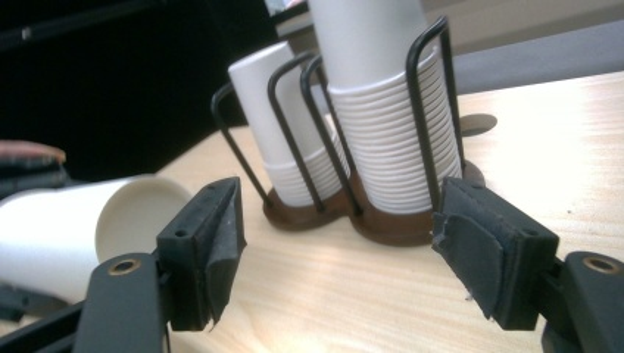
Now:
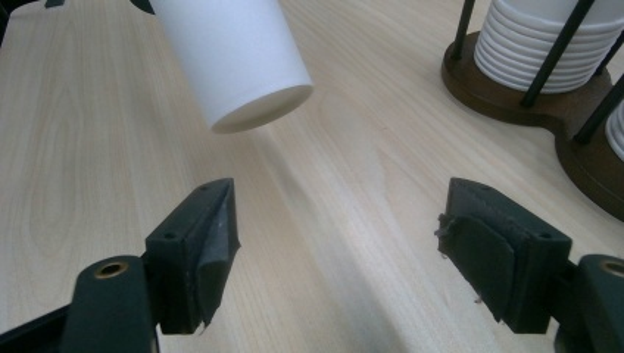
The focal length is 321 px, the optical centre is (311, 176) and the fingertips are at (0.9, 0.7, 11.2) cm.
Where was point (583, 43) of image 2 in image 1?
[315, 166]
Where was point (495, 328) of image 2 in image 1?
out of view
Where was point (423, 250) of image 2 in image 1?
out of view
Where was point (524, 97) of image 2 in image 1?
[316, 207]
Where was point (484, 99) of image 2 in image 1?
[300, 220]
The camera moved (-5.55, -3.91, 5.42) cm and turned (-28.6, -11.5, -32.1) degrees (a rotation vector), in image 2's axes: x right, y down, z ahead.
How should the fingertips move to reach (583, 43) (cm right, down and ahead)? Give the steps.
In image 1: (315, 166)
Lens distortion: small
Without the rotation = (315, 166) rotated by (28.6, 11.5, 32.1) degrees = (439, 19)
Disparity in x = 439 - 583 = -144 px
Pixels from centre = 439 - 311 = 128 px
Depth = (focal length * move right - pixels from centre * move ahead) / disparity = (321 * (-5.55) - 128 * 5.42) / (-144) = (-1781.55 - 693.76) / (-144) = -2475.31 / (-144) = 17.2 cm
Right of the camera = (x - centre x) * depth / focal length = (583 - 311) * 17.2 / 321 = 14.6 cm
Down from the camera = (y - centre y) * depth / focal length = (43 - 176) * 17.2 / 321 = -7.1 cm
Offset = (right, down, depth) - fingertips = (14.6, -7.1, 17.2) - (0.9, 0.7, 11.2) = (13.7, -7.8, 6.0) cm
Would the fingertips close on that exact spot? no
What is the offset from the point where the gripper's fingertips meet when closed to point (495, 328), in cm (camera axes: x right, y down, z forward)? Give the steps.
In image 1: out of view, so can't triangulate
Depth ≈ 13.6 cm
Right of the camera = (x - centre x) * depth / focal length = (495 - 311) * 13.6 / 321 = 7.8 cm
Down from the camera = (y - centre y) * depth / focal length = (328 - 176) * 13.6 / 321 = 6.4 cm
Offset = (right, down, depth) - fingertips = (7.8, 6.4, 13.6) - (0.9, 0.7, 11.2) = (6.9, 5.7, 2.4) cm
Would the fingertips close on that exact spot? no
